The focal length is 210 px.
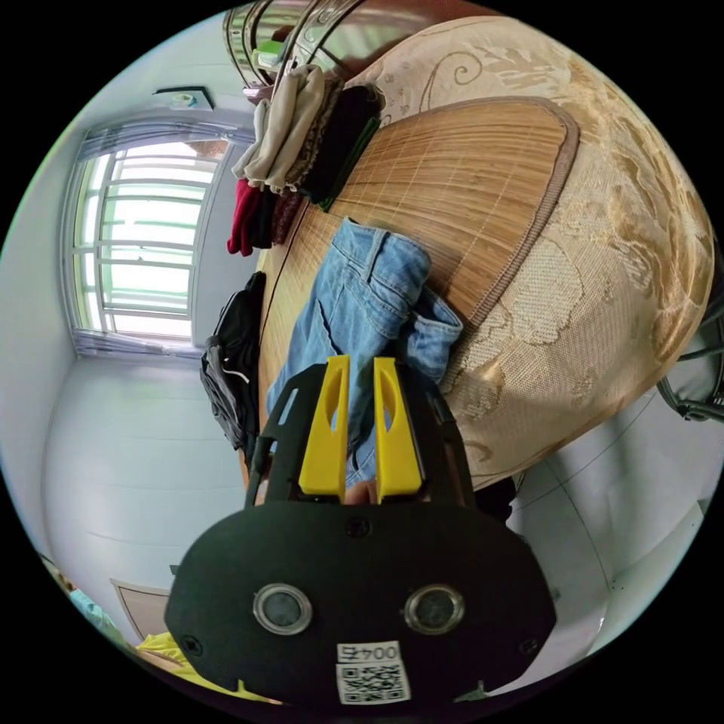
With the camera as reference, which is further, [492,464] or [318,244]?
[318,244]

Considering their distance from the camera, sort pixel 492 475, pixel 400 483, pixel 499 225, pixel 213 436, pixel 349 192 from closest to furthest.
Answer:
pixel 400 483, pixel 499 225, pixel 492 475, pixel 349 192, pixel 213 436

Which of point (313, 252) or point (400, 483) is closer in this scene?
point (400, 483)

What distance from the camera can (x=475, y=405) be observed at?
0.431 ft

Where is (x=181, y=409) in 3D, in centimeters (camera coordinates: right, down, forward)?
(-184.5, 42.3, 169.9)

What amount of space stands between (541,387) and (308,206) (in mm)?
667

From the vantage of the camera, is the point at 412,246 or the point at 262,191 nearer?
the point at 412,246

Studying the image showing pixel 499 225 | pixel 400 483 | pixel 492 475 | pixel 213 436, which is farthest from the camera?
pixel 213 436

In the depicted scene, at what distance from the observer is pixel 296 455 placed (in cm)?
6.8

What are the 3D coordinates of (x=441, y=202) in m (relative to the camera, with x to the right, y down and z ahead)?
(0.076, -0.153, 0.152)

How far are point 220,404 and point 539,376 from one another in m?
1.120

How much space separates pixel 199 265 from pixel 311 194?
1916mm

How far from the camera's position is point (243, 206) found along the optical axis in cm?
48.0

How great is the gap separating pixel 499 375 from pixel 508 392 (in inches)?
0.50

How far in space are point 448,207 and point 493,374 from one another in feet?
0.491

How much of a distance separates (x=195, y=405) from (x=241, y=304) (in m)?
1.710

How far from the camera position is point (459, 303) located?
14.1 cm

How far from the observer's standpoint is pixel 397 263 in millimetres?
133

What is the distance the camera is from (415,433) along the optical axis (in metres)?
0.075

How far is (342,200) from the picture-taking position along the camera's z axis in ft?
1.083

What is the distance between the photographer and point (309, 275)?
0.413 m

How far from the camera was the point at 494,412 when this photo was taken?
124 millimetres

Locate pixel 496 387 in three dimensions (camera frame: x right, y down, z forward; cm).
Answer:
(8.8, 1.2, 12.0)
